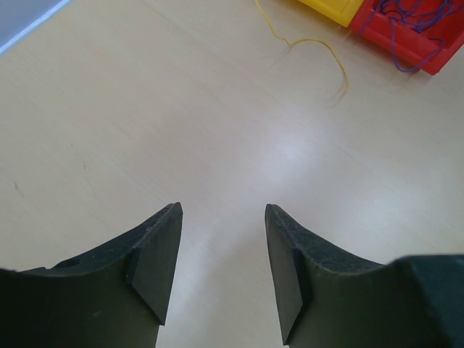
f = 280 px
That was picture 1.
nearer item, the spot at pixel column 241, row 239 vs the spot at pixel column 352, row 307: spot at pixel column 352, row 307
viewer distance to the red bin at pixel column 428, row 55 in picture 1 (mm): 332
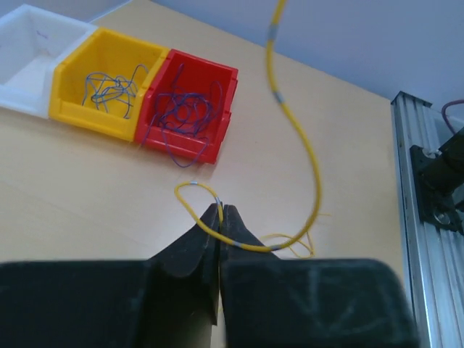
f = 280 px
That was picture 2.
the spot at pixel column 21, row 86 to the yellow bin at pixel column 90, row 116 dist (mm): 161
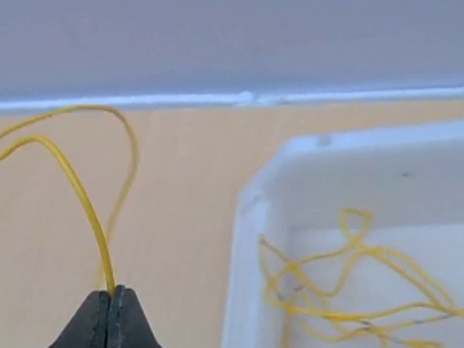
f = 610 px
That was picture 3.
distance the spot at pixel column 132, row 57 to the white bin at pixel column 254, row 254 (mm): 187
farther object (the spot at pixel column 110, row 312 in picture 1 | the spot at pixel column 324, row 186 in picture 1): spot at pixel column 324, row 186 in picture 1
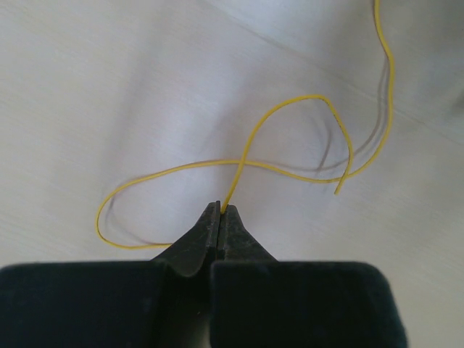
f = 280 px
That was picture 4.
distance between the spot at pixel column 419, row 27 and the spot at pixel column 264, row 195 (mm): 124
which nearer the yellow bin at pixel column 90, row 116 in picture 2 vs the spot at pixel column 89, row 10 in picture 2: yellow bin at pixel column 90, row 116 in picture 2
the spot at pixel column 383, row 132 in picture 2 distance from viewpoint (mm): 622
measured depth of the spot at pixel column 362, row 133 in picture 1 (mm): 347
